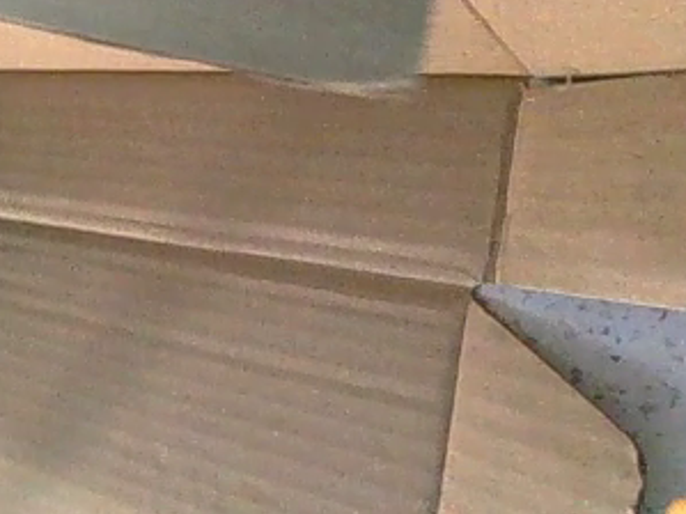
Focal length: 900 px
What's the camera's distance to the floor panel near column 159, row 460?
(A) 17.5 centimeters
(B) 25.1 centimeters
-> B
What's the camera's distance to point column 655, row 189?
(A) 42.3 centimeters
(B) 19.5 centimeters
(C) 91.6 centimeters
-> B
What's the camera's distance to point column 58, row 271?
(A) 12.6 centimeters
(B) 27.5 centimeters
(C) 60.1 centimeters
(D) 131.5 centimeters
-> B
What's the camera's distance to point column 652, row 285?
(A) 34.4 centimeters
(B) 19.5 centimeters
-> B
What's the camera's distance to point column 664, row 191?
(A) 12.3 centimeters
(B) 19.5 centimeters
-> B
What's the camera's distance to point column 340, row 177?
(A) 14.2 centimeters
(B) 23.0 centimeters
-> B
